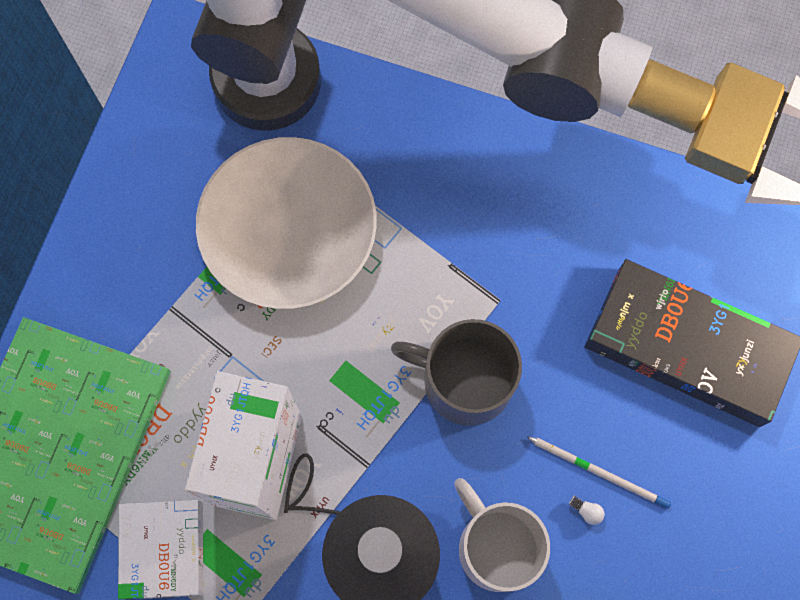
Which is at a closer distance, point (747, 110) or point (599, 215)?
point (747, 110)

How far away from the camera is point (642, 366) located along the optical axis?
109.2 centimetres

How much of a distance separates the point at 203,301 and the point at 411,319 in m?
0.208

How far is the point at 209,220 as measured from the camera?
3.682ft

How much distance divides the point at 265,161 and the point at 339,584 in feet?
1.575

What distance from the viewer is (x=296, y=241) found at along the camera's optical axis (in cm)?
114.3

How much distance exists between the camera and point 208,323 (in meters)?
1.124

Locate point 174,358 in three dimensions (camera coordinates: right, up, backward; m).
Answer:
(-0.222, -0.058, -1.115)

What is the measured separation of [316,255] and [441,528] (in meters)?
0.296

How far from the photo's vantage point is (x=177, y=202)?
116.0cm

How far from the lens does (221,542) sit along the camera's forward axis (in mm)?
1069

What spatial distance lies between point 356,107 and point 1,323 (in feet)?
2.262

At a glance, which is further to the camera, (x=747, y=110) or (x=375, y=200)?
(x=375, y=200)

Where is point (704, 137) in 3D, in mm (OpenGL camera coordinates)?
(264, 141, -982)

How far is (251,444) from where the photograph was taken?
93.4 centimetres

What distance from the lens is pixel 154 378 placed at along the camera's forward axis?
3.591ft

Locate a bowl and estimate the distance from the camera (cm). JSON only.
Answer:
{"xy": [286, 223], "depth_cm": 114.8}
